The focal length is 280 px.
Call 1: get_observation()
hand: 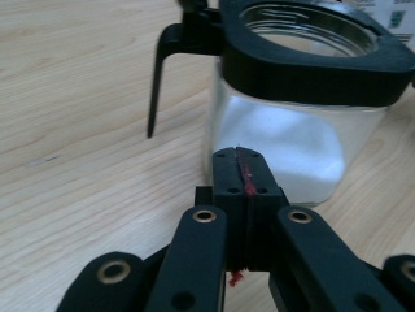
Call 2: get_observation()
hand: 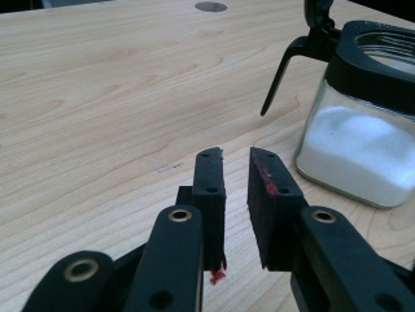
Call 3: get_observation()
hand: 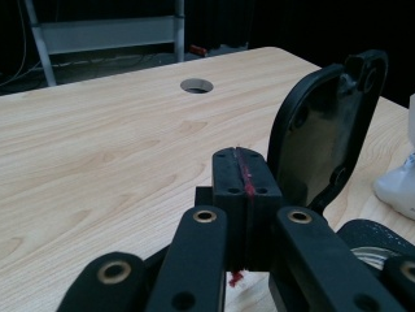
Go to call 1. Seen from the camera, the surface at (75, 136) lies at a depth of 17.4 centimeters.
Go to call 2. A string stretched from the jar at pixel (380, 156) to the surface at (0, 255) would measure 19.8 centimeters.
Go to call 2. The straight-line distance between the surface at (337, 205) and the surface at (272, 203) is 11.6 centimeters.
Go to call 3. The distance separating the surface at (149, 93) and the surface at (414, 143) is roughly 30.9 centimeters.
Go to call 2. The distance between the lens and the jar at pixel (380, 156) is 14.3 centimeters.
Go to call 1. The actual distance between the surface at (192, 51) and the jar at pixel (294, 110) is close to 4.8 centimeters.
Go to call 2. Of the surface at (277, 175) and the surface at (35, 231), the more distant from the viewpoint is the surface at (35, 231).
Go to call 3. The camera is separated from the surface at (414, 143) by 22.5 centimeters.
